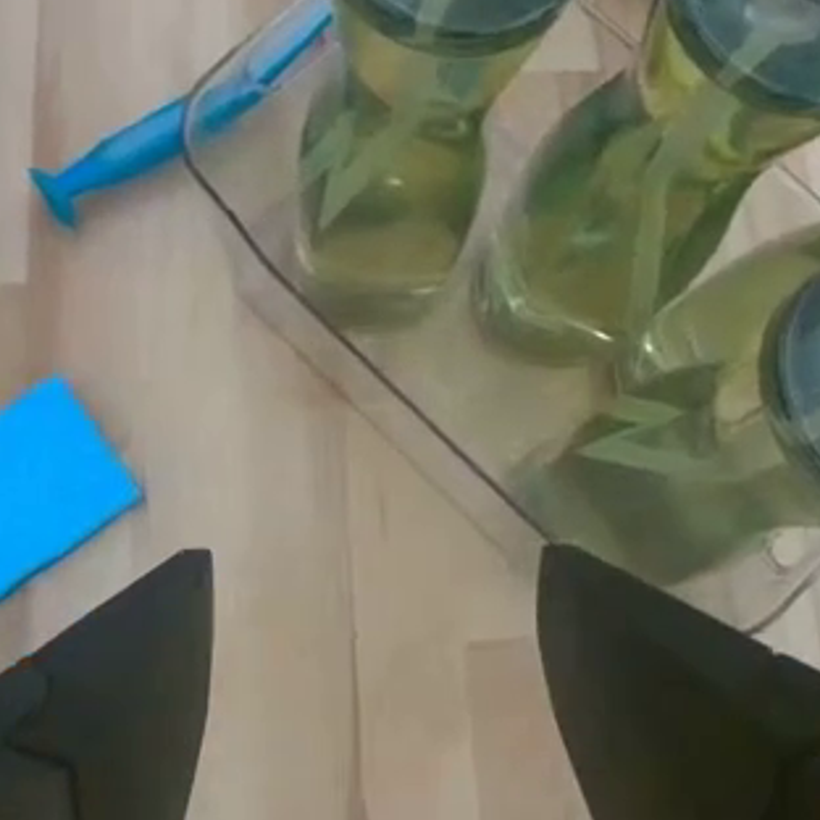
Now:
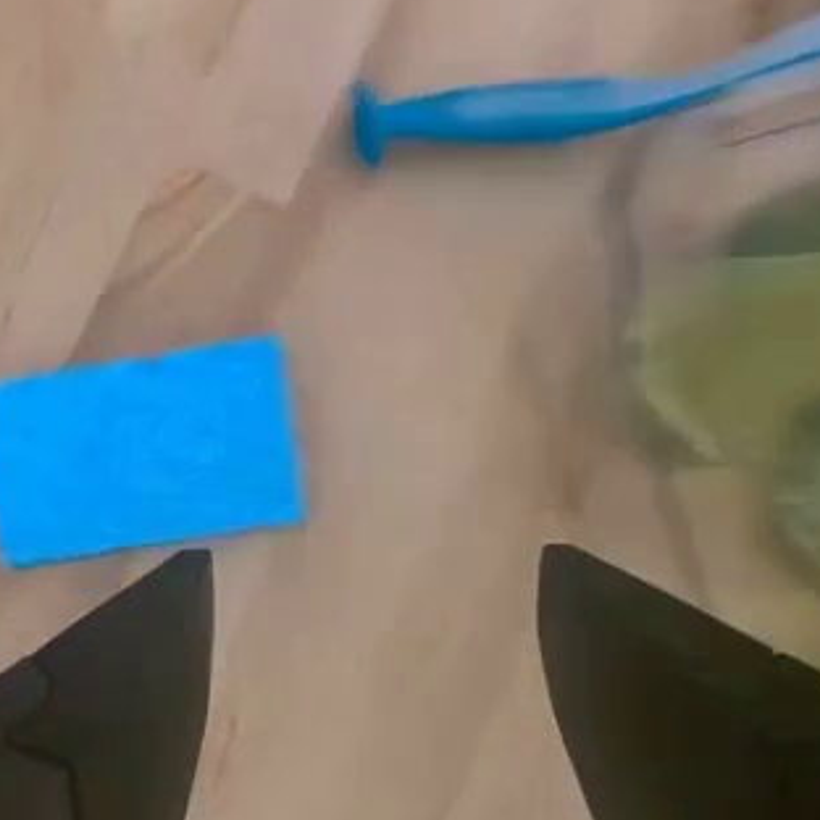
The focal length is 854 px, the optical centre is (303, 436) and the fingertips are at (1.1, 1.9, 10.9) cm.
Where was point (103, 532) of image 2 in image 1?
out of view
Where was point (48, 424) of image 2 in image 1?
out of view
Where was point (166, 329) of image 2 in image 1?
out of view
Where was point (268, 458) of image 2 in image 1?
[89, 464]
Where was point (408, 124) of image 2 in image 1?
[80, 183]
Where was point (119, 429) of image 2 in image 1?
out of view
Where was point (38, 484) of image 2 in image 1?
out of view
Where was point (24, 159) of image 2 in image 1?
out of view
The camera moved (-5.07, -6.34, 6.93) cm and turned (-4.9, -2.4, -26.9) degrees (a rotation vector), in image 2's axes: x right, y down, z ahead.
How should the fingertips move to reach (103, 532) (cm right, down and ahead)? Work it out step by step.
Same point in image 1: out of view, so can't triangulate
Depth ≈ 27.9 cm
Right of the camera = (x - centre x) × depth / focal length = (103 - 303) × 27.9 / 854 = -6.5 cm
Down from the camera = (y - centre y) × depth / focal length = (532 - 436) × 27.9 / 854 = 3.1 cm
Offset = (right, down, depth) - fingertips = (-6.5, 3.1, 27.9) - (1.1, 1.9, 10.9) = (-7.6, 1.2, 17.0) cm
Between the fingers? no
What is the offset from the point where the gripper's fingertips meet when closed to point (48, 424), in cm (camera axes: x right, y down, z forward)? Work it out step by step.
Same point in image 1: out of view, so can't triangulate
Depth ≈ 28.0 cm
Right of the camera = (x - centre x) × depth / focal length = (48 - 303) × 28.0 / 854 = -8.4 cm
Down from the camera = (y - centre y) × depth / focal length = (424 - 436) × 28.0 / 854 = -0.4 cm
Offset = (right, down, depth) - fingertips = (-8.4, -0.4, 28.0) - (1.1, 1.9, 10.9) = (-9.5, -2.3, 17.1) cm
Between the fingers? no
